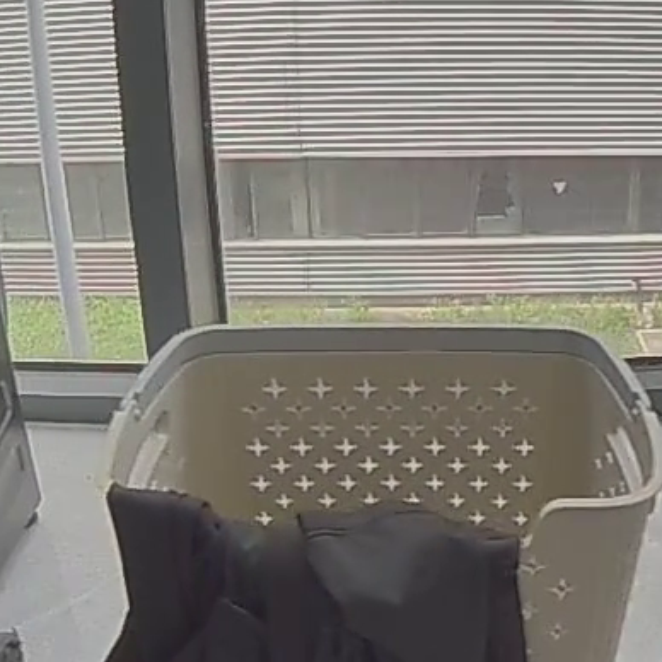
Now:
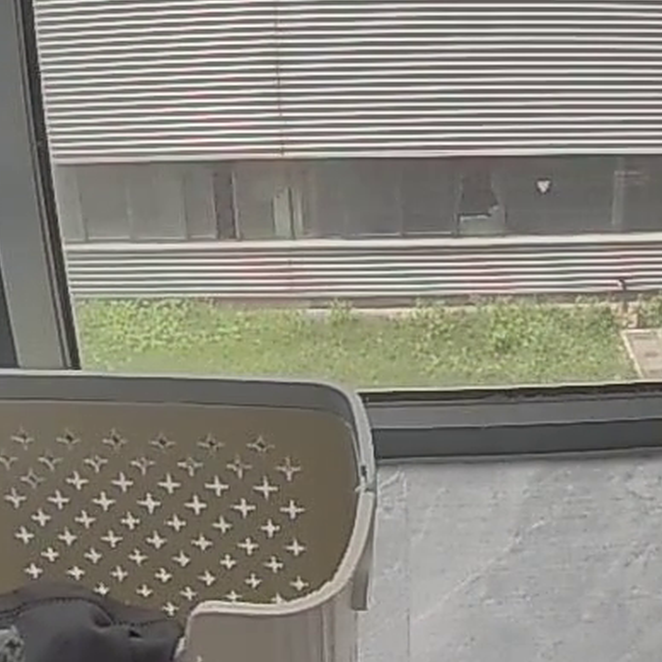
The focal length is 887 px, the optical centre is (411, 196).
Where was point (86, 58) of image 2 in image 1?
[256, 44]
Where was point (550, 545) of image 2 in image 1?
out of view
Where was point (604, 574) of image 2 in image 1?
out of view
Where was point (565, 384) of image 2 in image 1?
out of view
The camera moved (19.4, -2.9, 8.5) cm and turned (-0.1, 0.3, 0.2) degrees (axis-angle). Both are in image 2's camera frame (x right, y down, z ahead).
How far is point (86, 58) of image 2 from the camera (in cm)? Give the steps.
Same point in image 1: (256, 44)
Lens distortion: too large to triangulate
Depth ≈ 105.8 cm
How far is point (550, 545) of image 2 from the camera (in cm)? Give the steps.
Same point in image 1: out of view, so can't triangulate
Depth ≈ 98.7 cm
